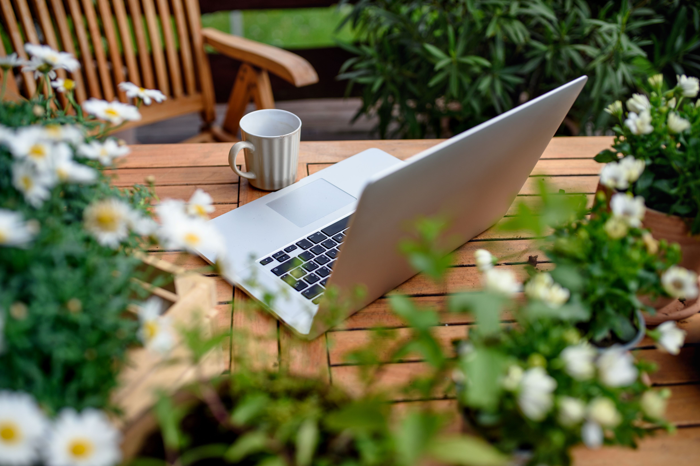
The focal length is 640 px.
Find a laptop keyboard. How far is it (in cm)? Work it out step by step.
Pixel: (309, 260)
Edges: (284, 282), (351, 215)
Size in the image = √((351 - 284)² + (282 - 215)²) = 95 px
Physical size ≈ 11.1 cm
Distance = focal length × physical size / size in the image = 640 × 11.1 / 95 = 74.8 cm
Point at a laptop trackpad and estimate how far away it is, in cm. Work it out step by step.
Pixel: (311, 202)
Edges: (273, 210), (349, 194)
Size in the image = √((349 - 273)² + (210 - 194)²) = 78 px
Physical size ≈ 10.5 cm
Distance = focal length × physical size / size in the image = 640 × 10.5 / 78 = 86.2 cm
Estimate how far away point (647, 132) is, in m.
0.675
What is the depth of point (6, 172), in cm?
53.2
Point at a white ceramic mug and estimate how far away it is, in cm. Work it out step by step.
Pixel: (269, 148)
Edges: (264, 189), (273, 108)
Size in the image = √((273 - 264)² + (189 - 108)²) = 81 px
Physical size ≈ 11.0 cm
Distance = focal length × physical size / size in the image = 640 × 11.0 / 81 = 86.9 cm
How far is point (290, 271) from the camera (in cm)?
73.6
